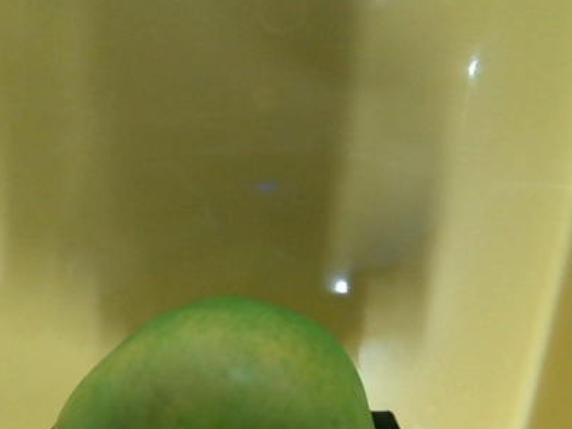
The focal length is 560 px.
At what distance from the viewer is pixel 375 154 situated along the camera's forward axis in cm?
18.2

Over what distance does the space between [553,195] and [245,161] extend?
101mm

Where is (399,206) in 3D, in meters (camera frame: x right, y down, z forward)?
(0.037, -0.003, 0.184)

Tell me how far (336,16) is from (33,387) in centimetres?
16.1

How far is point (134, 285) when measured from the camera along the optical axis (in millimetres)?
185

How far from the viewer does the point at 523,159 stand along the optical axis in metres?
0.183

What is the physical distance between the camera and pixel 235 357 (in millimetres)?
115

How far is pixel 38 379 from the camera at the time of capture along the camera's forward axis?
0.614ft

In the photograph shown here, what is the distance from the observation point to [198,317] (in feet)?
0.411

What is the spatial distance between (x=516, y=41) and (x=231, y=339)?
0.435ft

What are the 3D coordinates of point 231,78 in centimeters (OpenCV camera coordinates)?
(-1.8, -4.4, 18.0)

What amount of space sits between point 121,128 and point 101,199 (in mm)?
24

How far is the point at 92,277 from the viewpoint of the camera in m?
0.185

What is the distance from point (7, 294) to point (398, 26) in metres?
0.157

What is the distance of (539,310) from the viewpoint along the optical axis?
18.7 cm

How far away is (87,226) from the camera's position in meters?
0.183

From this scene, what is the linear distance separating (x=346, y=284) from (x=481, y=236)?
4.7cm

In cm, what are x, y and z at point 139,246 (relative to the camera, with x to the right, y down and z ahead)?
(-4.9, 1.1, 18.4)
